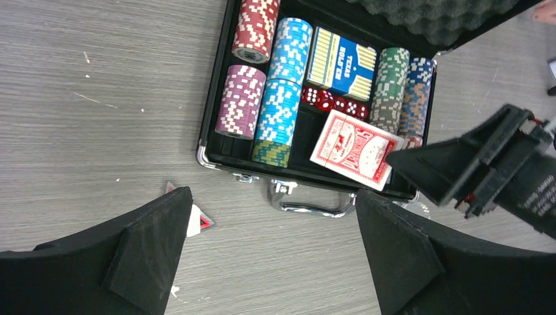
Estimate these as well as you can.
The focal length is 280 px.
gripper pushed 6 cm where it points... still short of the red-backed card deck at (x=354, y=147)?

yes

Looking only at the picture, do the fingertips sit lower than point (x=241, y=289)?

no

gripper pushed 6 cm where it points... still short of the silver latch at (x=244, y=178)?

yes

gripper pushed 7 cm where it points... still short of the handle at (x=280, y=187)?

yes

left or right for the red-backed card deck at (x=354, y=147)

right

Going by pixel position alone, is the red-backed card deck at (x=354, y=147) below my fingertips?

no

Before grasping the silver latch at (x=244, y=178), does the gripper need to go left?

yes

